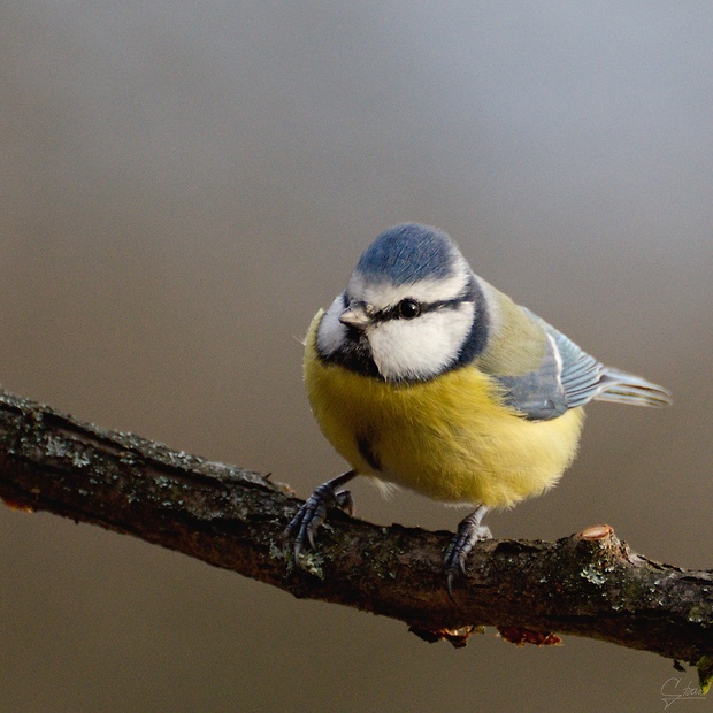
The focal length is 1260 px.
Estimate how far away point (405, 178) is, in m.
0.38
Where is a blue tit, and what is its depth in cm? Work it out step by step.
Location: (445, 385)
Edges: (311, 330), (669, 403)
Apparent size = sqrt((669 - 311)^2 + (403 - 330)^2) = 365 px
True size ≈ 7.4 cm
Distance = focal length * true size / apparent size = 1260 * 7.4 / 365 = 25.5 cm
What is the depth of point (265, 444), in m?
0.36
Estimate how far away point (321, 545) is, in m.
0.25
